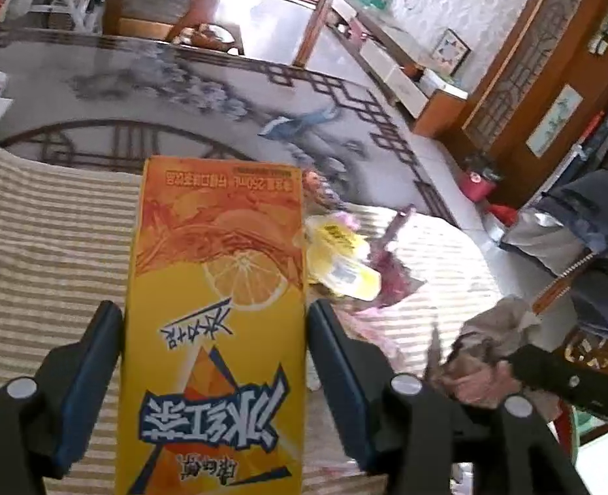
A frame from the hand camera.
Relative to the camera, point <40, 100> sits at a depth of 374 millimetres.
Point <383, 327> appears at a camera distance of 388 millimetres.
For point <132, 55> versus point <80, 157>, closer to the camera is point <80, 157>.
